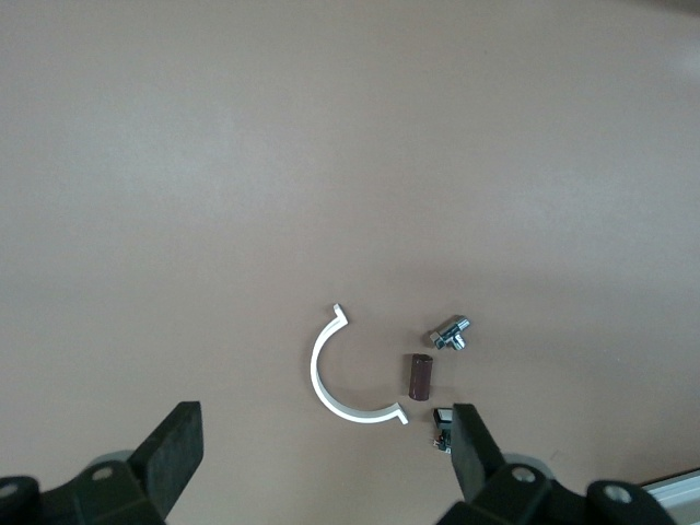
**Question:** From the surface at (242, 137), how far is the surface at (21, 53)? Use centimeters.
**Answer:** 30 centimeters.

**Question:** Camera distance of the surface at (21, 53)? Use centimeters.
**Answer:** 55 centimeters.

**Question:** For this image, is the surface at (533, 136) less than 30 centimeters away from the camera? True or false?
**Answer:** False.

